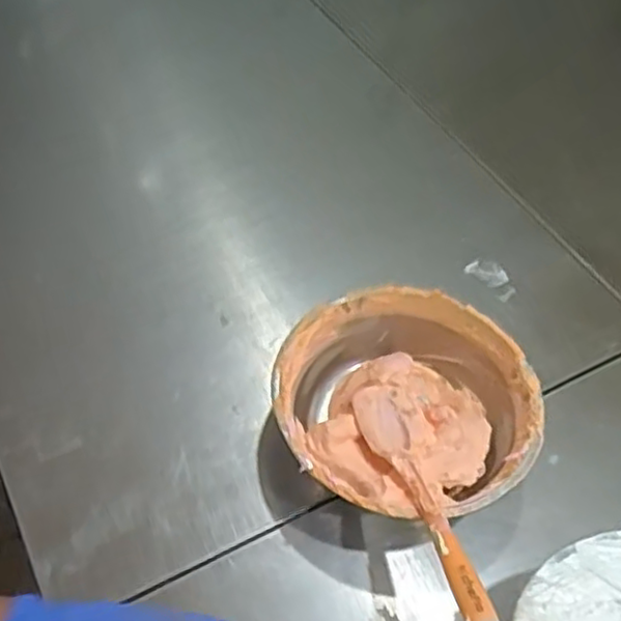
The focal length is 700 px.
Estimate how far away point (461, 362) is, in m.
0.616
